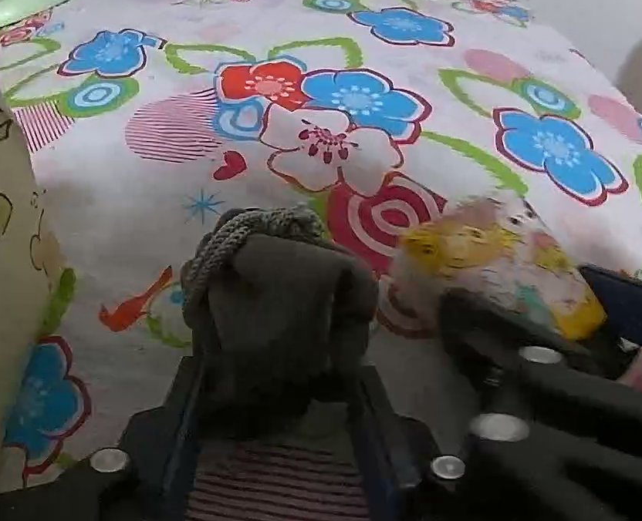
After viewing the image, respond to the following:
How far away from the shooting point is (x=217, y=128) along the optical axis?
22.1 centimetres

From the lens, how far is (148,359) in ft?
0.448

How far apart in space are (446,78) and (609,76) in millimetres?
568

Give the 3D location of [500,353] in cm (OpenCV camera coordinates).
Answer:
(4.2, 2.2, 10.4)

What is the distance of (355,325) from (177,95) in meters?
0.184

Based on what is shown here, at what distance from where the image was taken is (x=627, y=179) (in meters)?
0.227

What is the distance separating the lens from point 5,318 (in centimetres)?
10.9

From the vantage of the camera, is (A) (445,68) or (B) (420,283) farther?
(A) (445,68)

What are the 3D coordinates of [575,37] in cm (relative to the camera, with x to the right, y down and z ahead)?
(39.4, -33.2, 58.8)

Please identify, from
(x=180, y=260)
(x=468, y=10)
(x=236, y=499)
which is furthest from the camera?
(x=468, y=10)

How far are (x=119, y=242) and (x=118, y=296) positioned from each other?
2.6 cm

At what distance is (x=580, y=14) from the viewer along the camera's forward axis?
0.559m

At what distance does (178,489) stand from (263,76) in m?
0.236

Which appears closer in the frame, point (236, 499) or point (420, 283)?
point (236, 499)

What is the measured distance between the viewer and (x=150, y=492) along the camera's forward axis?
0.071 metres

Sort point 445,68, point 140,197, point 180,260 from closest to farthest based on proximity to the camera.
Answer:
point 180,260 → point 140,197 → point 445,68

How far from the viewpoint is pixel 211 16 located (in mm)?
331

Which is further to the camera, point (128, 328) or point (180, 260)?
point (180, 260)

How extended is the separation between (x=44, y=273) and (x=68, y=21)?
0.320 metres

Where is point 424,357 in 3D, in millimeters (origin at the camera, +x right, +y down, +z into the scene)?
(33, 30, 145)

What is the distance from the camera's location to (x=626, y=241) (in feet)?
0.630

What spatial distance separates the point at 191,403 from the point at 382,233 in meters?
0.106

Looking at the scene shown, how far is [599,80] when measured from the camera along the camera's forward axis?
324 mm
